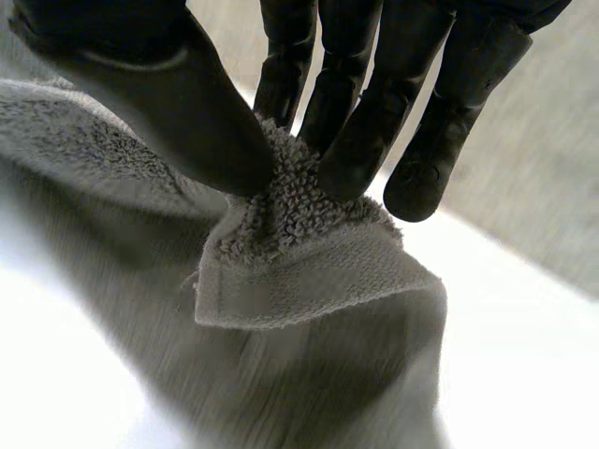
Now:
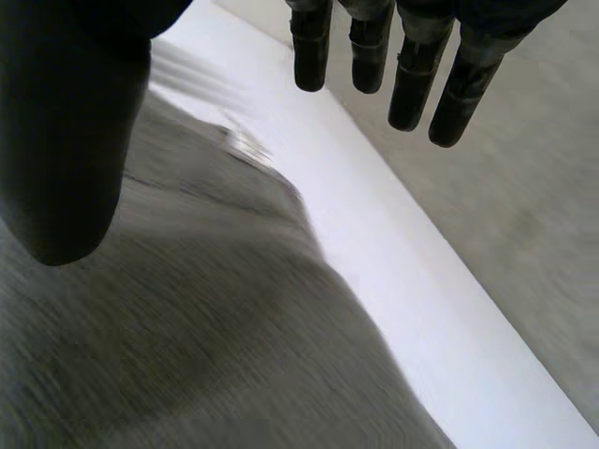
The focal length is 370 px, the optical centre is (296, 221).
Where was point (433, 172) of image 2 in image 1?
[309, 97]
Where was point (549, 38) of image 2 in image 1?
out of view
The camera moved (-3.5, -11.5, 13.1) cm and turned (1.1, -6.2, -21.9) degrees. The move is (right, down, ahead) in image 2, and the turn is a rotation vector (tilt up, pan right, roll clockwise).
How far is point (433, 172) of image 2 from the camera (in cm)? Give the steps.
In image 1: (309, 97)
Lens distortion: small
Corrected for the turn = (309, 97) rotated by (-1.1, 6.2, 21.9) degrees = (393, 124)
Disparity in y = 124 − 172 = -48 px
Pixels from centre = 124 − 221 = -97 px
Depth = (focal length × move down − pixels from centre × move ahead) ÷ disparity = (370 × (-11.5) − (-97) × 13.1) ÷ (-48) = (-4255 − (-1270.7)) ÷ (-48) = -2984.3 ÷ (-48) = 62.2 cm
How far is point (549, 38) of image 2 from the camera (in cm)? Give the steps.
In image 1: out of view, so can't triangulate
Depth by eye ≈ 52.3 cm
